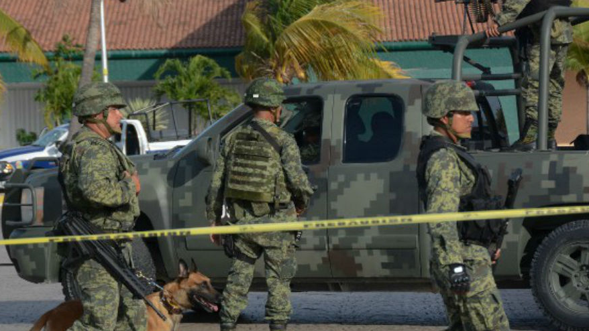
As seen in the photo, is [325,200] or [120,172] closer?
[120,172]

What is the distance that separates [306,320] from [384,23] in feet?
86.0

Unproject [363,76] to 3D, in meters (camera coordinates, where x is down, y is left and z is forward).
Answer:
(-1.90, -1.46, 27.25)

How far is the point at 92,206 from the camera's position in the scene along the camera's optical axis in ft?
21.4

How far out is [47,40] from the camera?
126 feet

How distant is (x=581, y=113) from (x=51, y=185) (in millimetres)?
29528

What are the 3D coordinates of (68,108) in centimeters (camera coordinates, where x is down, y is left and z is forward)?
(-157, 620, 3541)

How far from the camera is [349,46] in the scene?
88.0 feet

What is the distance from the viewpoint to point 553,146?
953cm

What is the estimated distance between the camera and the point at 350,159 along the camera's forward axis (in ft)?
29.9

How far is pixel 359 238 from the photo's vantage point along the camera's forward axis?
8970 millimetres

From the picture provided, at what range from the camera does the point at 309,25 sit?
89.2ft

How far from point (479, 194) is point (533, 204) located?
2.87 m

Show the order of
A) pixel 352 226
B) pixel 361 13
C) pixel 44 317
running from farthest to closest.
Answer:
pixel 361 13 > pixel 352 226 > pixel 44 317

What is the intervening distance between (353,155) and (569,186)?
1.54 metres

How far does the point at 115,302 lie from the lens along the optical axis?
6.46 meters

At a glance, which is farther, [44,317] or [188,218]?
[188,218]

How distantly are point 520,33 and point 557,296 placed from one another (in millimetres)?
2112

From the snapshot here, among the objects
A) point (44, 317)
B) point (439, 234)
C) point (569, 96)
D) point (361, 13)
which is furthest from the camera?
point (569, 96)

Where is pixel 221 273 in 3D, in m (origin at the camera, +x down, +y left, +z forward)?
(0.79, 0.53, 9.39)

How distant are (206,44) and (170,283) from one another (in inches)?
1176

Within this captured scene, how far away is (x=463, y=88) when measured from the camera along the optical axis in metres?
6.06

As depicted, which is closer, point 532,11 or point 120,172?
point 120,172
